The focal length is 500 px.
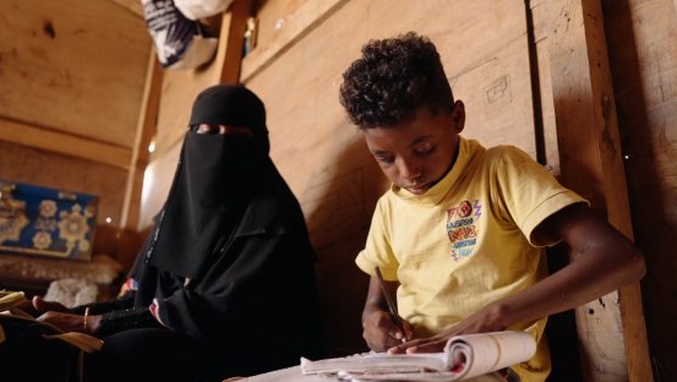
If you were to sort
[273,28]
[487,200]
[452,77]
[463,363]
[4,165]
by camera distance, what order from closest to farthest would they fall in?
[463,363] < [487,200] < [452,77] < [273,28] < [4,165]

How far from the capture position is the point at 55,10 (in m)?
3.34

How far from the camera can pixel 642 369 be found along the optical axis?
906 mm

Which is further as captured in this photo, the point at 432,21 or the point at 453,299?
the point at 432,21

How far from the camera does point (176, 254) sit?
5.51 ft

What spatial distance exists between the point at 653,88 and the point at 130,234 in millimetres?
3128

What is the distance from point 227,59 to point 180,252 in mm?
1360

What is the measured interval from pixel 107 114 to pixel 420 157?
3068mm

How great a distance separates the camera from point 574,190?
1.01 metres

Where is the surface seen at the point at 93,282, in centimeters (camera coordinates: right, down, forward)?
(-139, 52, 283)

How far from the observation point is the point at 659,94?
100 centimetres

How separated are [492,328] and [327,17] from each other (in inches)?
65.2

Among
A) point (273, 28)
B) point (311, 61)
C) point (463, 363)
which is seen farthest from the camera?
point (273, 28)

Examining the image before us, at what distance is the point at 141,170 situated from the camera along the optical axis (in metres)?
3.51

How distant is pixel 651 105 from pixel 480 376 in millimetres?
685

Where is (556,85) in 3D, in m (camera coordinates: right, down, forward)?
(0.49, -0.24, 1.10)

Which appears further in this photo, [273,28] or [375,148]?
[273,28]

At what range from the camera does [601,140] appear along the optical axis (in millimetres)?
1004

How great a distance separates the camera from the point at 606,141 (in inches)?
39.9

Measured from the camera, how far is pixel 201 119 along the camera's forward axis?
5.89ft

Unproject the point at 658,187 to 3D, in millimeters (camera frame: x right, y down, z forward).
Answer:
(643, -6, 987)

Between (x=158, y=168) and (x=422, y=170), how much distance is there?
107 inches

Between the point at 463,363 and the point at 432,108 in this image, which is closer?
the point at 463,363
